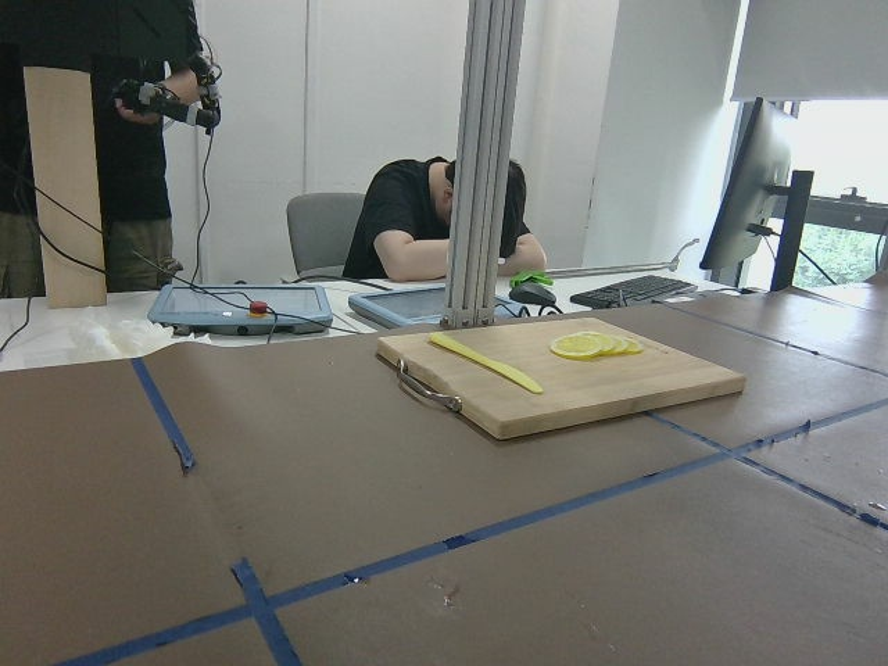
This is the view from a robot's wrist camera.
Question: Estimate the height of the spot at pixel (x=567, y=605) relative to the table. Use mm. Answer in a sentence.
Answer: Its height is 0 mm.

